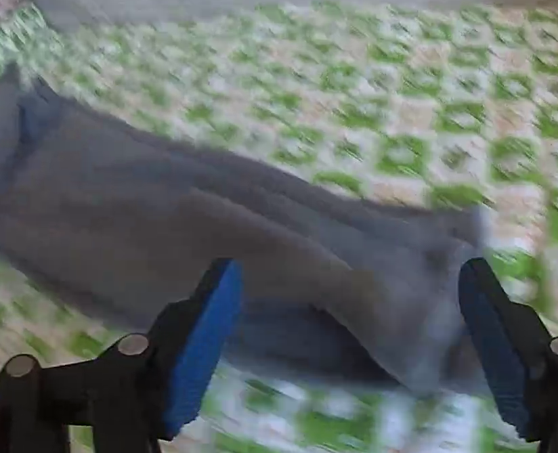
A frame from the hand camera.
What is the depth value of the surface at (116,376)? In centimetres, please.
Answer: Maybe 7.5 centimetres.
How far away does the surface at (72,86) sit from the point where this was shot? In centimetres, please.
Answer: The surface at (72,86) sits about 56.5 centimetres away.
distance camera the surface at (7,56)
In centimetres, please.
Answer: Somewhere near 70.7 centimetres.
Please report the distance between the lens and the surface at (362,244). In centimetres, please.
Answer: About 22.6 centimetres.
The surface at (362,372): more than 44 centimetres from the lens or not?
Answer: No.
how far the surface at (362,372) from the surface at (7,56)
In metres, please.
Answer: approx 0.913 metres
